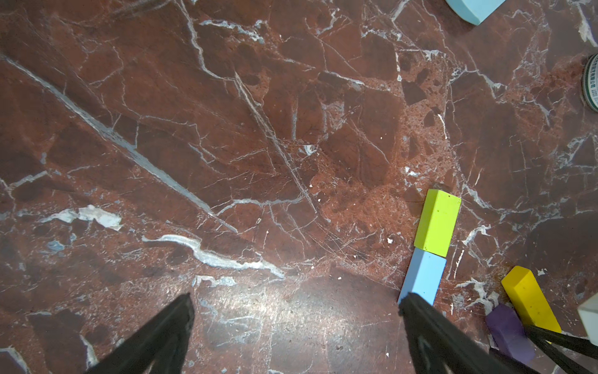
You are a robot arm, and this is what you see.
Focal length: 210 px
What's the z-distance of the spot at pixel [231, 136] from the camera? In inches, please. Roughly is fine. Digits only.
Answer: 7
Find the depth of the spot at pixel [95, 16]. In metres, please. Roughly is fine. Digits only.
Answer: 0.17
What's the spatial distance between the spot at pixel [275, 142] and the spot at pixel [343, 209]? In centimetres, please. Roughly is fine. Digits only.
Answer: 9
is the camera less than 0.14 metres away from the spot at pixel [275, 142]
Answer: no
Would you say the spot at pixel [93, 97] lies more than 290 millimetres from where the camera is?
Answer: no
